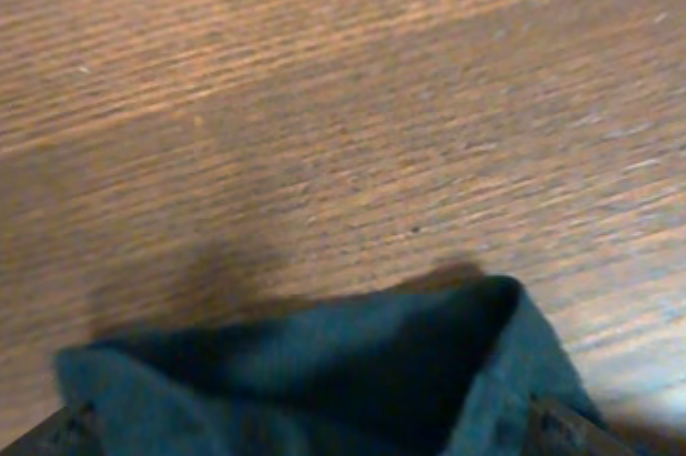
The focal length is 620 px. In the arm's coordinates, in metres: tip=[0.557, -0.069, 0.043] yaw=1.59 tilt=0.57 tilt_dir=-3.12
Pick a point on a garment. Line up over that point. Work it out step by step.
Garment: pixel (312, 430)
Where the gripper would land: (314, 381)
Gap right in the image ≈ -0.001 m
Gap up in the image ≈ -0.011 m
Image right, in the arm's axes = (cos(yaw), sin(yaw)) = (cos(1.59), sin(1.59)) = (-0.019, 1.000)
Image up, in the arm's axes = (-sin(yaw), cos(yaw)) = (-1.000, -0.019)
Move = gap right × image right + gap up × image up = -0.001 × (-0.019, 1.000) + (-0.011) × (-1.000, -0.019) = (0.011, -0.001) m
Goal = tip + move = (0.557, -0.069) + (0.011, -0.001) = (0.568, -0.070) m
Length of the move = √(0.011² + (-0.001)²) = 0.011 m
Lined up before moving (within 0.02 m)? 0.011 < 0.02, so yes
